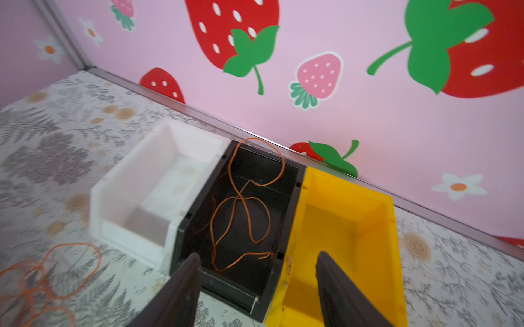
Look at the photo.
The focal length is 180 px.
Getting the TCP in line with the black plastic bin seen at [237, 288] takes 22 mm left and 128 mm down.
With respect to the fingers, the white plastic bin seen at [144, 195] is located on the left.
The distance separating the yellow plastic bin seen at [344, 223] from the fingertips is 255 mm.
